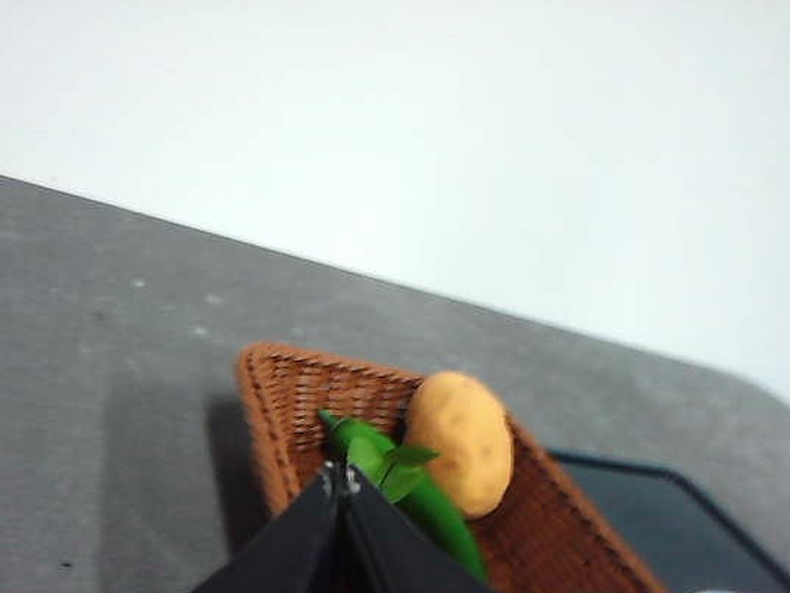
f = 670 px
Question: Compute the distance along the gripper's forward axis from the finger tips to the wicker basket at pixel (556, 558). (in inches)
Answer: 7.8 inches.

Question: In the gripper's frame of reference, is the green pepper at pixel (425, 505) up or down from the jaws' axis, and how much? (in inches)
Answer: 5.1 inches down.

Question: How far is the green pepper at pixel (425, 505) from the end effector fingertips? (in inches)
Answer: 9.6 inches.

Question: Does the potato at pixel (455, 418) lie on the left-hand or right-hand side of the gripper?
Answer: Right.

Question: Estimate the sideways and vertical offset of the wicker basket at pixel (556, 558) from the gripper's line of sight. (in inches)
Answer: 4.6 inches right, then 6.4 inches down.

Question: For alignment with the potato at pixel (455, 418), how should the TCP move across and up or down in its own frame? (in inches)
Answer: 2.6 inches right, then 4.0 inches down.

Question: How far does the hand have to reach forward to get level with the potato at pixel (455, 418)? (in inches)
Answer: 9.6 inches.

